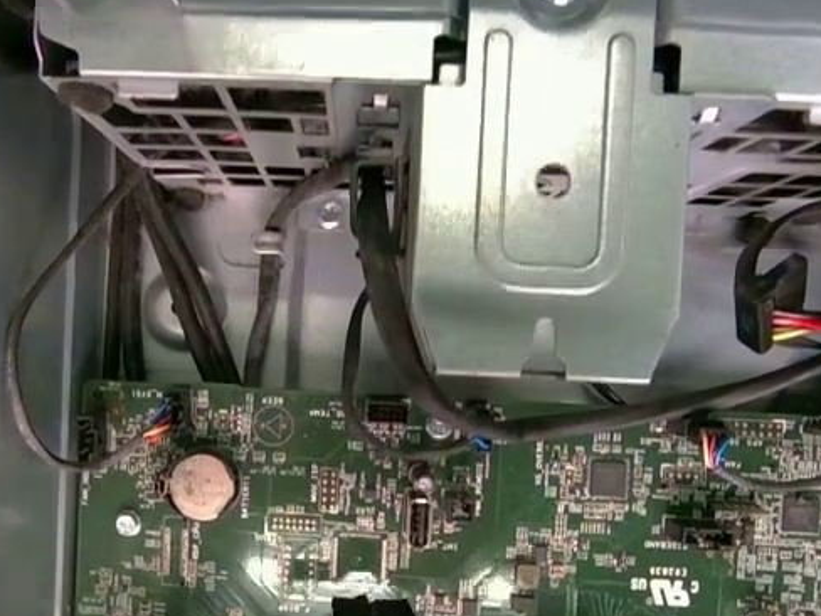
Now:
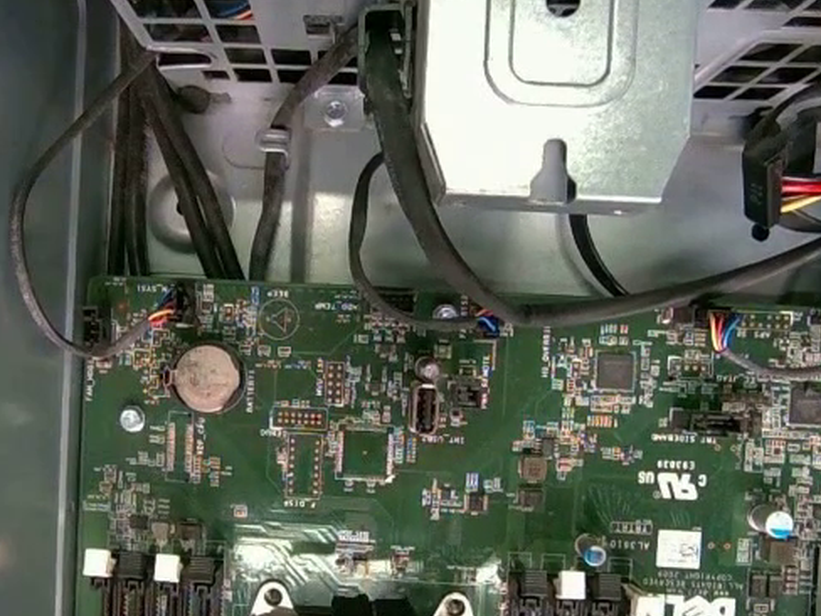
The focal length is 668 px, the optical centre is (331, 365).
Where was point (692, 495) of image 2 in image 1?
[684, 602]
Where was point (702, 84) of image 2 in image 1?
[695, 197]
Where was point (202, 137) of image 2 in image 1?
[196, 233]
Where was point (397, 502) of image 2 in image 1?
hidden
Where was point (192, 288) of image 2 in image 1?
[187, 395]
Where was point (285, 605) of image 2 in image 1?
out of view
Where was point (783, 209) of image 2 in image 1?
[774, 338]
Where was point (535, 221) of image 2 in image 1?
hidden
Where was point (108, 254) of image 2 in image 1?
[103, 351]
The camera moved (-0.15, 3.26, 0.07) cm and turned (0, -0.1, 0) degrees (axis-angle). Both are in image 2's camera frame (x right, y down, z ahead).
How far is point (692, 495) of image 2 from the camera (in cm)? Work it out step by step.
Same point in image 1: (684, 602)
Lens distortion: small
Corrected for the turn = (684, 602) rotated by (0, 0.1, 0) degrees = (685, 602)
Parallax in y = 602 - 495 = 107 px
Pixels from centre = 602 - 365 = 237 px
Depth = (focal length * move down - pixels from centre * move ahead) / parallax = (668 * 3.26 - 237 * 0.07) / 107 = (2177.68 - 16.59) / 107 = 2161.09 / 107 = 20.2 cm
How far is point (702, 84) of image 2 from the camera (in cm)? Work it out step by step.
Same point in image 1: (695, 197)
Lens distortion: small
Corrected for the turn = (695, 197) rotated by (0, 0.1, 0) degrees = (697, 197)
Parallax in y = 197 - 84 = 113 px
Pixels from centre = 197 - 365 = -168 px
Depth = (focal length * move down - pixels from centre * move ahead) / parallax = (668 * 3.26 - (-168) * 0.07) / 113 = (2177.68 - (-11.76)) / 113 = 2189.44 / 113 = 19.4 cm
